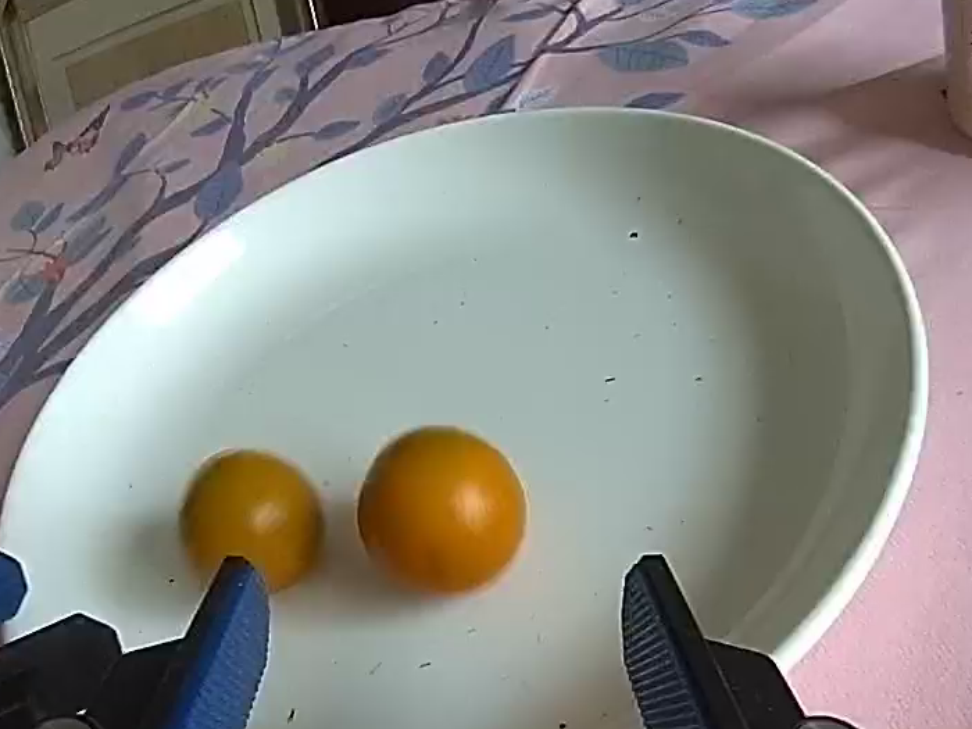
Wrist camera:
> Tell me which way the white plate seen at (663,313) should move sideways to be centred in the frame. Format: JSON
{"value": "left"}
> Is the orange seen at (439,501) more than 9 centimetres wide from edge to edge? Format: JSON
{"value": false}
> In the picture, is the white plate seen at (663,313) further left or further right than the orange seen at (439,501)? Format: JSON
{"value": "right"}
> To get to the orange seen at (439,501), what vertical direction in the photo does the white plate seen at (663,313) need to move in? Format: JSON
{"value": "down"}
